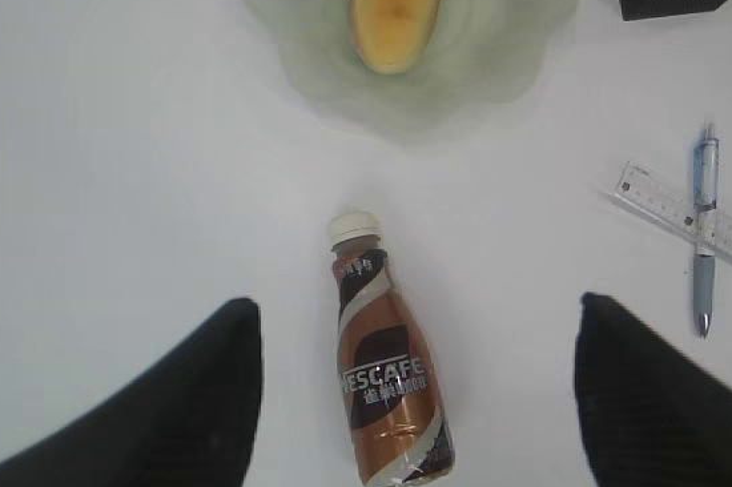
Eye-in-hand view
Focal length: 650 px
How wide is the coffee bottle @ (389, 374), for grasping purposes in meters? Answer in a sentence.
A gripper closing on the coffee bottle @ (389, 374) needs an opening of about 0.055 meters.
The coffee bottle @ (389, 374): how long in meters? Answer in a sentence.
The maximum extent of the coffee bottle @ (389, 374) is roughly 0.163 meters.
